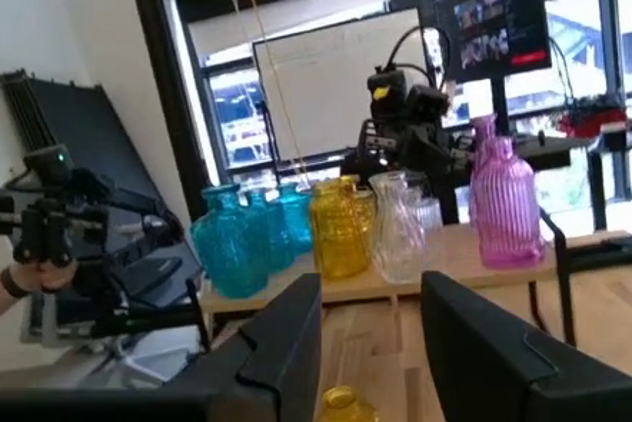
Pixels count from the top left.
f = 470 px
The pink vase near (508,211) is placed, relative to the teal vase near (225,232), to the right in this shot.
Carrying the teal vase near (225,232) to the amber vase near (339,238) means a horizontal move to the right in the frame.
